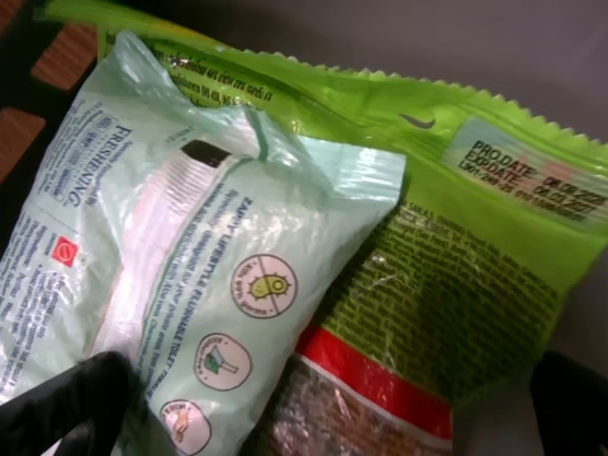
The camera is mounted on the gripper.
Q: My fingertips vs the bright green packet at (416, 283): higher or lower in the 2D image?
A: Lower
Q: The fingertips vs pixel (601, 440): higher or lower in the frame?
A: Higher
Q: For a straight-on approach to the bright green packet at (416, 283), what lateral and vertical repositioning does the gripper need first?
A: 2.1 cm right / 1.6 cm up
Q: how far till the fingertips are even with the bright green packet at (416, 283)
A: Approximately 1.3 cm
